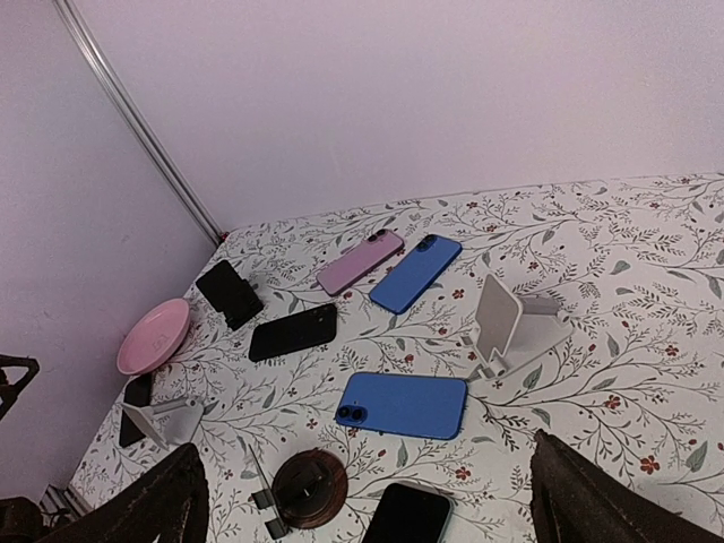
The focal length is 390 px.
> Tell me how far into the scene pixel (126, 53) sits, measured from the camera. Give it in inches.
It's about 24.8 inches away.
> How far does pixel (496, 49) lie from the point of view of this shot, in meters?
It's 0.459 meters away.
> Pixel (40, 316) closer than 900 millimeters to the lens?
Yes
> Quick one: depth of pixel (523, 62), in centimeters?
45.8 centimeters or so.
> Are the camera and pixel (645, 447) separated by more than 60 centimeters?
No
